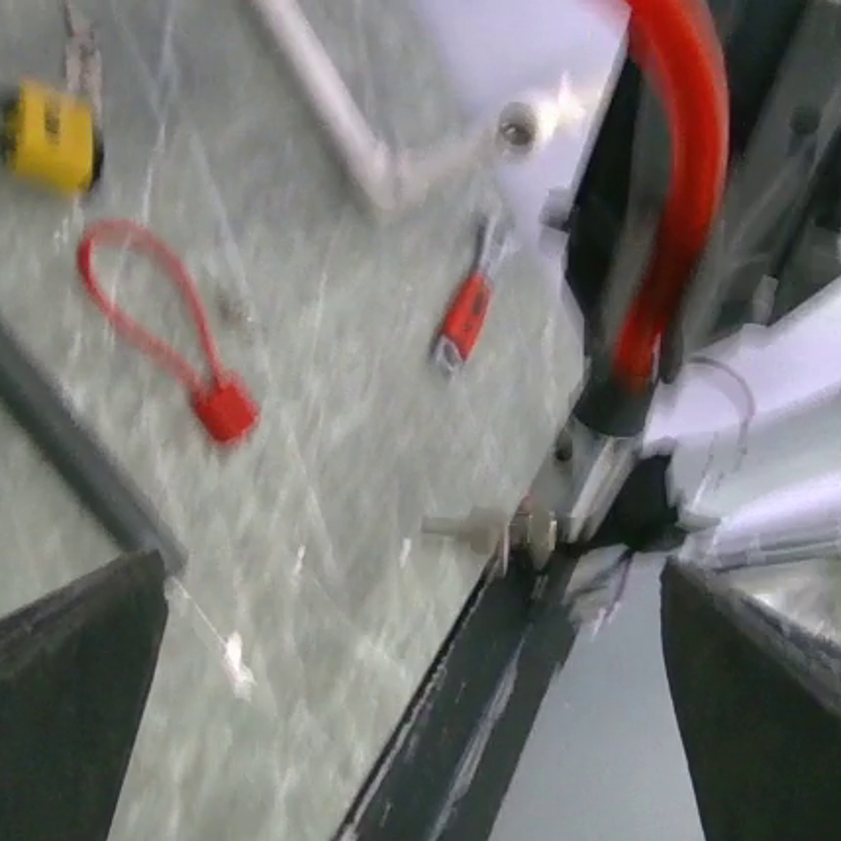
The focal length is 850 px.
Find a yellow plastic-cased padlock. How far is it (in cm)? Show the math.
Pixel: (51, 136)
Endpoints: (38, 181), (71, 96)
Span in the image = √((71 - 38)² + (181 - 96)²) = 91 px
Physical span ≈ 4.8 cm
Distance from the camera = focal length × physical span / span in the image = 850 × 4.8 / 91 = 44.8 cm
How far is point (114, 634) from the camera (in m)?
0.126
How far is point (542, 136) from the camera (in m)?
0.572
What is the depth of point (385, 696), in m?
0.573
